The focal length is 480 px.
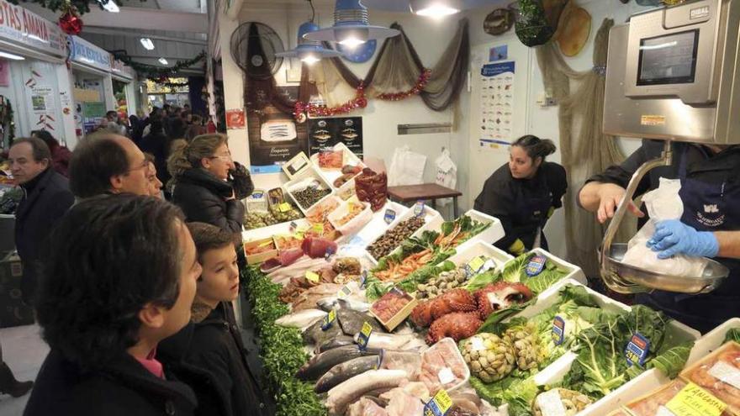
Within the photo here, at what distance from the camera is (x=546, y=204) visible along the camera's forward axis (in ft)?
12.9

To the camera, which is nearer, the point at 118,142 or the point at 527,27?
the point at 118,142

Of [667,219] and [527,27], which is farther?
[527,27]

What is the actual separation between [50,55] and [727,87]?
384 inches

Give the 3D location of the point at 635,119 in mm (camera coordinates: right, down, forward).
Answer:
(748, -249, 1344)

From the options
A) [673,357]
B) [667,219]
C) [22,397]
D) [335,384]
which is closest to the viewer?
[667,219]

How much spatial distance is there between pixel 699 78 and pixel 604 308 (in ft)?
4.29

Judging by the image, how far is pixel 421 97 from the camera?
6.45 m

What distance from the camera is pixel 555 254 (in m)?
5.22

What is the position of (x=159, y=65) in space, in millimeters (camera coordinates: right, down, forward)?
(-9861, -6692, 22312)

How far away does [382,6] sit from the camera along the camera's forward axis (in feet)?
6.55

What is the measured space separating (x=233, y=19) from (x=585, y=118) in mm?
3986

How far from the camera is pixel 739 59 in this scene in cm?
110

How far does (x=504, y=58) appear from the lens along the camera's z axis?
5.62 metres

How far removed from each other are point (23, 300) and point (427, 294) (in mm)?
3326

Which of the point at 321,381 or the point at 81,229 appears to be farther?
the point at 321,381

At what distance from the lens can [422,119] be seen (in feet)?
21.5

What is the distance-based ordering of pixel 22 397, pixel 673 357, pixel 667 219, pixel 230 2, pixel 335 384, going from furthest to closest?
pixel 230 2
pixel 22 397
pixel 335 384
pixel 673 357
pixel 667 219

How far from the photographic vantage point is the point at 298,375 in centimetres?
215

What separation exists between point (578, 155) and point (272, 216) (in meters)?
3.18

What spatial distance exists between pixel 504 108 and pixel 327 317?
411 centimetres

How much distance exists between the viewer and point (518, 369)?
2.02 m

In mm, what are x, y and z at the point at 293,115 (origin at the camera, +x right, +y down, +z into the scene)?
(-958, -1152, 5938)
